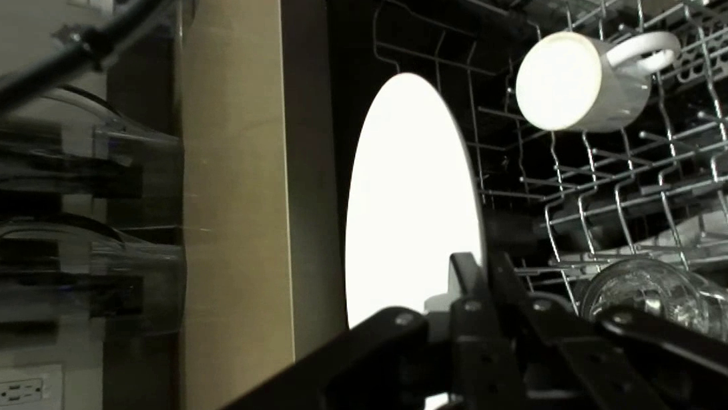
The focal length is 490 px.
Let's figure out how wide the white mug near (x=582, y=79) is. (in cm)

8.1 centimeters

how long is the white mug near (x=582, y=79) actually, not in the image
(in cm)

11.7 centimeters

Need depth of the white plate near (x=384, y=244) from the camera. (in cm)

29.1 centimeters

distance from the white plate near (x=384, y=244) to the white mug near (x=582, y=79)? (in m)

0.240 meters

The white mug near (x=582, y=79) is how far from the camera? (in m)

0.405 meters

